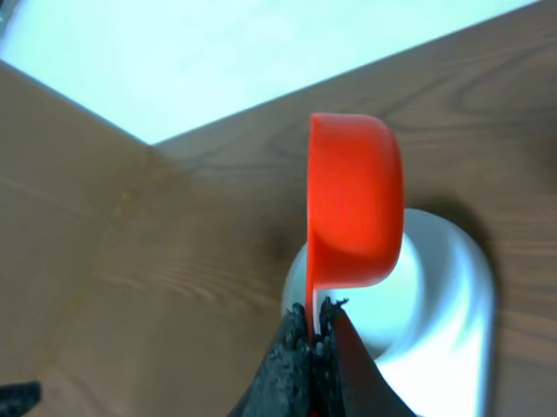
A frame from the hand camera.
distance camera the point at column 454, row 155
A. 1476 mm B. 3020 mm C. 722 mm D. 353 mm
D
Estimate the true distance between the point at column 367, row 273 and the point at column 377, row 209. I need it in mm.
17 mm.
Of the point at column 367, row 273 and the point at column 42, row 341, which has the smaller depth?
A. the point at column 42, row 341 B. the point at column 367, row 273
B
quick q: the point at column 374, row 129 farther from cam than the point at column 82, row 248?
A. No B. Yes
A
From where the camera stands, is the point at column 377, row 209 or the point at column 157, row 265 closer?
A. the point at column 377, row 209 B. the point at column 157, row 265
A
